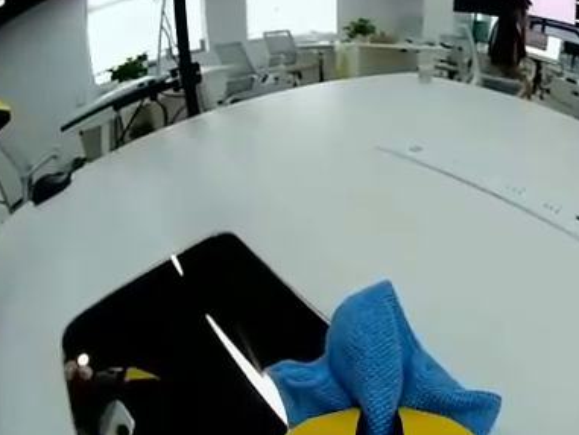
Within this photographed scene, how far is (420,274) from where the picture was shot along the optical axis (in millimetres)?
186

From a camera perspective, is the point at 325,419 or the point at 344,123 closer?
the point at 325,419

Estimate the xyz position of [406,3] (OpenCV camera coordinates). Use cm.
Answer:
(184.0, -408.3, 471.4)

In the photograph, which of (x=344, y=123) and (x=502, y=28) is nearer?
(x=344, y=123)

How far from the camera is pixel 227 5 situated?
3.830 metres

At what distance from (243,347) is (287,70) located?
13.033 feet

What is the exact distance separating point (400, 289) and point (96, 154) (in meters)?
2.364

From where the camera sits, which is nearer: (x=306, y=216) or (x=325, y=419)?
(x=325, y=419)

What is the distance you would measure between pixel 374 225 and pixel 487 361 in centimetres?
13.2

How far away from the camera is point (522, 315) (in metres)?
0.143

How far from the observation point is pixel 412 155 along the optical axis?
340 mm

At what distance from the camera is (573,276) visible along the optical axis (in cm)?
15.7

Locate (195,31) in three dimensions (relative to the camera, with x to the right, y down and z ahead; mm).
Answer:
(-1458, -2630, 3851)

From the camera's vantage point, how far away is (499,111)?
51.8cm

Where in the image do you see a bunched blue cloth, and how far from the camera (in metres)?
(382,367), 0.103 metres

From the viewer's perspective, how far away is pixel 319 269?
0.204 meters

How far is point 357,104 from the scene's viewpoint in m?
0.571

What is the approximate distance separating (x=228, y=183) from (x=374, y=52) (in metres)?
3.655
